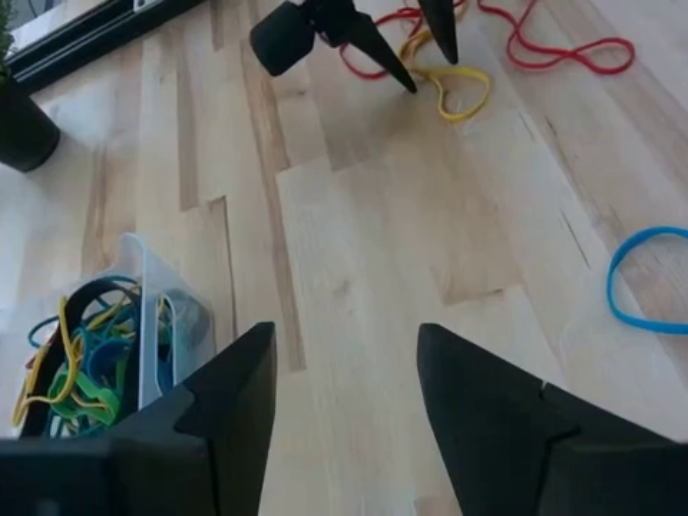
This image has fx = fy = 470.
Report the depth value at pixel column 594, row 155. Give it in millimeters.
Close to 282 millimeters.
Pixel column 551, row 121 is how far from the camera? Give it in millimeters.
Looks like 301 millimeters.
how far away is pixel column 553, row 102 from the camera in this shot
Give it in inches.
That's 12.1 inches.
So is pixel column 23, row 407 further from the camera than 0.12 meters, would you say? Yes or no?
yes
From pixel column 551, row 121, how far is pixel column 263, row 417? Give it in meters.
My estimate is 0.284 meters.
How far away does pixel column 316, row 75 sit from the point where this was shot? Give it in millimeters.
It's about 389 millimeters away.
